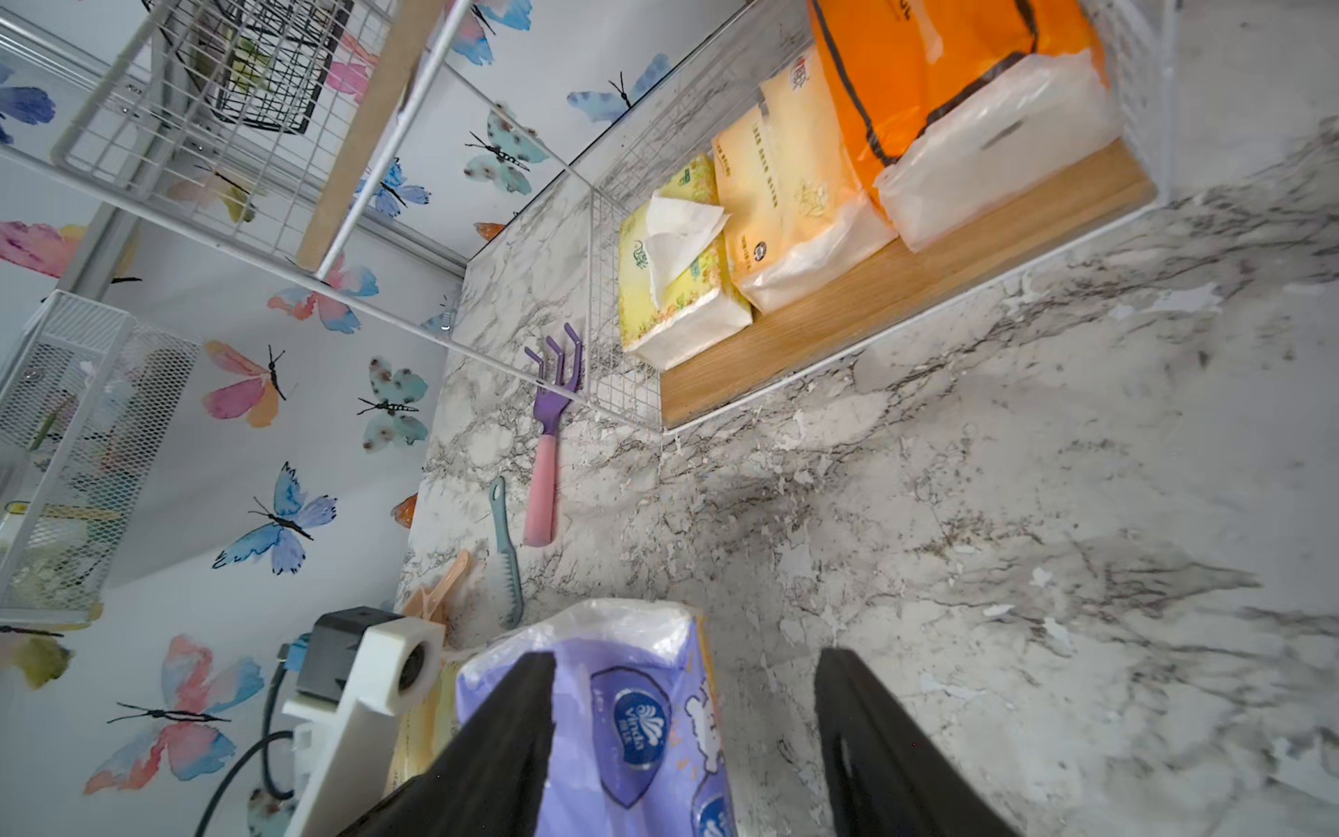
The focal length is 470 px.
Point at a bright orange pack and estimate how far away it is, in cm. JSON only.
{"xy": [909, 56], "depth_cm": 21.1}
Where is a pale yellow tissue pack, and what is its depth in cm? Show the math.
Location: (792, 196)
Endpoints: (751, 111), (827, 283)
Size in pixels = sqrt((827 - 751)**2 + (283 - 111)**2) = 188 px
Actual size ~ 11.9 cm
Depth = focal length * actual size / size in pixels = 470 * 11.9 / 188 = 29.8 cm
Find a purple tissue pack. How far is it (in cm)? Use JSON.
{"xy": [634, 762], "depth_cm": 16.3}
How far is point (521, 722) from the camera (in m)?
0.08
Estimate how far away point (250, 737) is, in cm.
57.5
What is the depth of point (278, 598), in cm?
62.2
